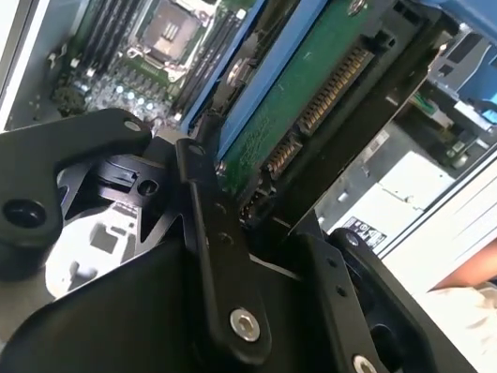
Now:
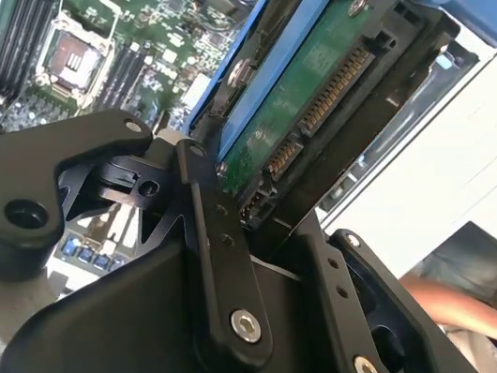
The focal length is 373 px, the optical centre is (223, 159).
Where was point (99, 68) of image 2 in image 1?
[197, 39]
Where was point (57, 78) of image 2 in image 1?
[150, 49]
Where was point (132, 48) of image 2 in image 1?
[238, 16]
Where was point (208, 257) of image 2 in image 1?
on the gripper
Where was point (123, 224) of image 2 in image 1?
hidden
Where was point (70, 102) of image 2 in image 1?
[161, 75]
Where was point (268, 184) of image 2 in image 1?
moved
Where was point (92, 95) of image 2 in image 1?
[185, 67]
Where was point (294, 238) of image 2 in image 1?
on the gripper
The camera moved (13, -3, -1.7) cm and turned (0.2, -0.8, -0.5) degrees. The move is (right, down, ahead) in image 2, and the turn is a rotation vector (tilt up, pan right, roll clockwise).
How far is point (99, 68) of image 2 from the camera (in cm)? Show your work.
In image 1: (197, 39)
Lens distortion: small
With the camera's turn undone = (197, 39) rotated by (-0.2, 0.8, 0.5) degrees = (203, 40)
Disparity in x = 203 - 99 = 104 px
Pixels from centre = 203 - 223 = -20 px
Depth = (focal length * move right - pixels from centre * move ahead) / disparity = (373 * 13 - (-20) * (-1.7)) / 104 = (4849 - 34) / 104 = 4815 / 104 = 46.3 cm
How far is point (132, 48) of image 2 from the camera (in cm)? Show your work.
In image 1: (238, 16)
Lens distortion: small
With the camera's turn undone = (238, 16) rotated by (-0.2, 0.8, 0.5) degrees = (244, 18)
Disparity in x = 244 - 132 = 112 px
Pixels from centre = 244 - 223 = 21 px
Depth = (focal length * move right - pixels from centre * move ahead) / disparity = (373 * 13 - 21 * (-1.7)) / 112 = (4849 - (-35.7)) / 112 = 4884.7 / 112 = 43.6 cm
